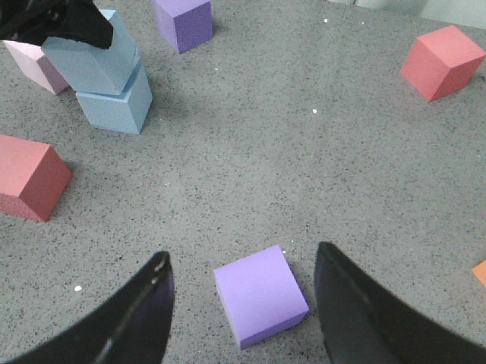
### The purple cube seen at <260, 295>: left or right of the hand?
Right, I think.

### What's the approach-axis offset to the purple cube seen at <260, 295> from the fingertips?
Approx. 154 mm.

